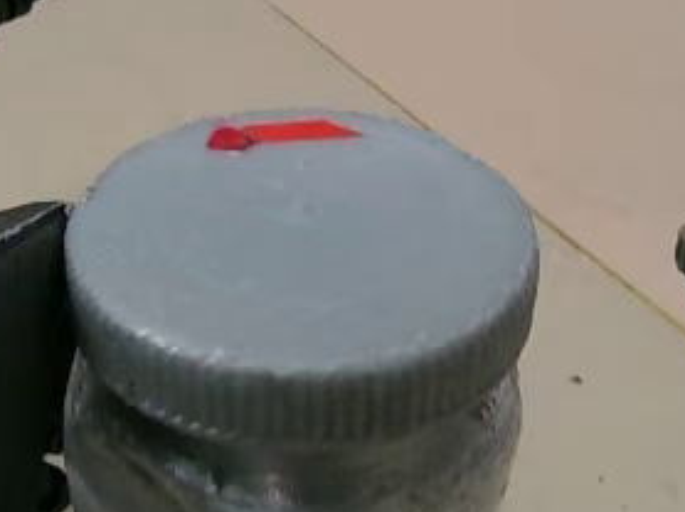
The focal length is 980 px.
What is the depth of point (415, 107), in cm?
50.0
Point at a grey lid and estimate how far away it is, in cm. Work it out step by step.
Position in the image: (301, 244)
Opposite edges: (67, 275), (535, 275)
Size in the image = 535 - 67 = 468 px
True size ~ 4.3 cm
Depth = focal length * true size / size in the image = 980 * 4.3 / 468 = 9.0 cm
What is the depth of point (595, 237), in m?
0.407
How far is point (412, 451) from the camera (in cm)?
8.8
